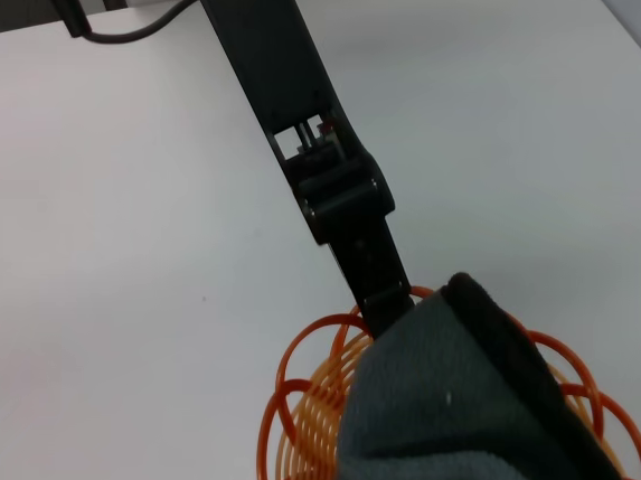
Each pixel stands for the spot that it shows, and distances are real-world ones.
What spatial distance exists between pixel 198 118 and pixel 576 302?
0.761ft

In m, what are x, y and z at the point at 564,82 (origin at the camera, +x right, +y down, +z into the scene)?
(0.151, -0.098, 0.436)

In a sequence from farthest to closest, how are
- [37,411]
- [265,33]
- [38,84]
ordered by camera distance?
[38,84] → [37,411] → [265,33]

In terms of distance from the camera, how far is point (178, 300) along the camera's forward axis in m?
0.358

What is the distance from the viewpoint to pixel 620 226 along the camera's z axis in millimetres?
378

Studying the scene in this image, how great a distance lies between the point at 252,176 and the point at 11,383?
0.533 ft

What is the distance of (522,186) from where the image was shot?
39.2cm

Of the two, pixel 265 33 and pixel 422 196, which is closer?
pixel 265 33

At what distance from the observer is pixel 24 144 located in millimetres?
412

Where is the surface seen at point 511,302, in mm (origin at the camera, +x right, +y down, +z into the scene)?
(97, 32, 356)

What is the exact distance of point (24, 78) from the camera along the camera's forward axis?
1.441ft

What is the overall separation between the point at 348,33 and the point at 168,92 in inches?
5.07

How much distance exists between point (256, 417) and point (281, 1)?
0.224 meters

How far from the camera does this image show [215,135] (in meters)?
0.402

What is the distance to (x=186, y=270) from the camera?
0.364m

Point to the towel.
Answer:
(460,415)

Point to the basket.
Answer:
[304,415]

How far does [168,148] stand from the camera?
397mm
